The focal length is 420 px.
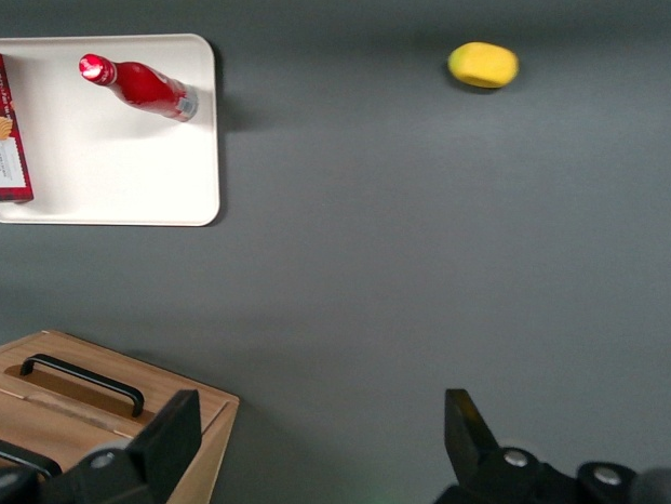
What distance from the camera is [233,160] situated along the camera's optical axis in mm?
604

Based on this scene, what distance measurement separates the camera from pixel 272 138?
59.2 cm

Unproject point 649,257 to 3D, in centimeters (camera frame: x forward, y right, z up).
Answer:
(55.9, 43.3, -0.8)

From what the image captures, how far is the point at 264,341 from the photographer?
2.104 ft

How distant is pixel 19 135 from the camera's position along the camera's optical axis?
2.086 feet

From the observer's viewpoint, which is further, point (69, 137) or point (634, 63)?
point (69, 137)

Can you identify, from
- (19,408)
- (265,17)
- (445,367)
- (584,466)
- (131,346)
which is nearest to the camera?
(584,466)

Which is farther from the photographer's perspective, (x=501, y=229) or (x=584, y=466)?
(x=501, y=229)

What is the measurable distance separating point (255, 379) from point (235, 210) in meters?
0.264

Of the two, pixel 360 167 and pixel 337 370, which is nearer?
pixel 360 167

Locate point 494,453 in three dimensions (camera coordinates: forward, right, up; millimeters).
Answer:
(97, 38, -48)

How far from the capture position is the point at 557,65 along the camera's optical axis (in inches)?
21.06

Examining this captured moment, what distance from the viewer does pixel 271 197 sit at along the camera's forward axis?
1.986 ft

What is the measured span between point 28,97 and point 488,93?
26.23 inches

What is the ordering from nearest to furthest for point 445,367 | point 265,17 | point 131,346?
point 265,17, point 445,367, point 131,346

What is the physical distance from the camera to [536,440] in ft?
2.028

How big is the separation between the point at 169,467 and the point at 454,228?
1.710 ft

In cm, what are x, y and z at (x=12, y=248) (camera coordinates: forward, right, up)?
(66.5, -51.2, 0.6)

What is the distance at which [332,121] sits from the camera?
57.9 cm

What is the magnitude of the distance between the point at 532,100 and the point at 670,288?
32.5cm

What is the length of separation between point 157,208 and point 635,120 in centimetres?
67.7

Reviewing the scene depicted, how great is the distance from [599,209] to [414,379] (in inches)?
13.92

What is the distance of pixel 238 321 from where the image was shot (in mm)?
641
